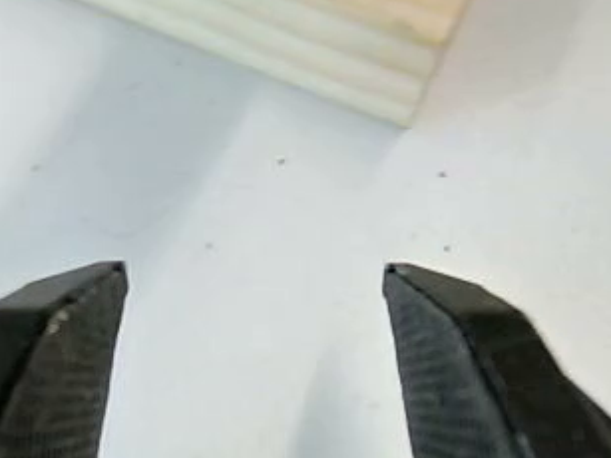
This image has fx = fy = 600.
Query: the depth at the spot at (456, 2)? (in cm) Tell me briefly.
Result: 13.3 cm.
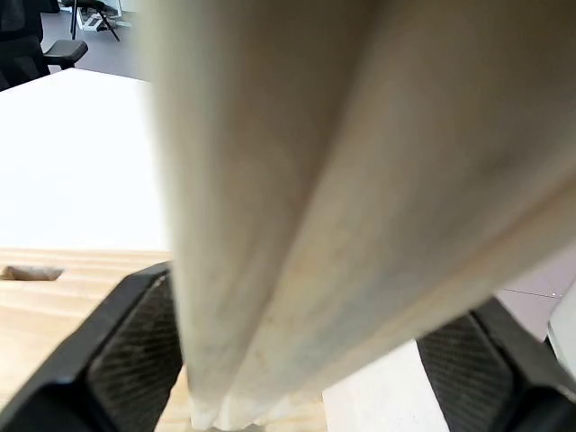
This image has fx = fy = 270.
Query: the depth at the spot at (429, 121)? (in cm) Tell me briefly.
Result: 6.5 cm.
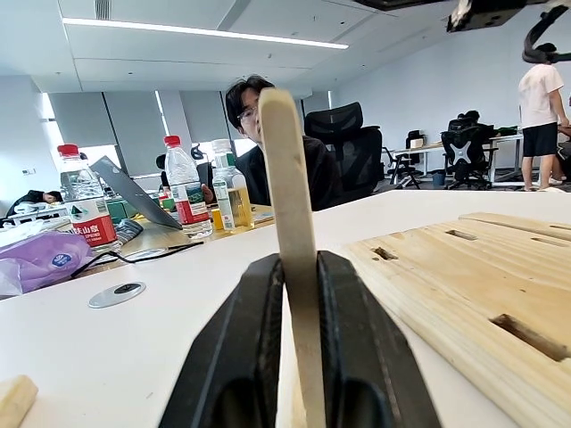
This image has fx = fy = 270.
Query: the depth at the spot at (293, 233)? (in cm) Tell me briefly.
Result: 8.6 cm.
